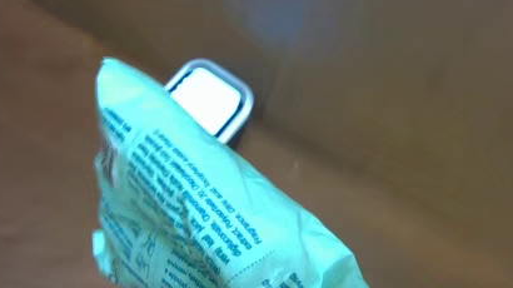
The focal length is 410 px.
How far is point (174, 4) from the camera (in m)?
0.450
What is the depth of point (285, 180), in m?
0.500
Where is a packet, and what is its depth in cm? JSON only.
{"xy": [209, 243], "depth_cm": 8.1}
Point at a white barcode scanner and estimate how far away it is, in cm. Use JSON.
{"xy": [209, 92], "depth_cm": 42.6}
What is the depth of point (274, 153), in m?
0.518
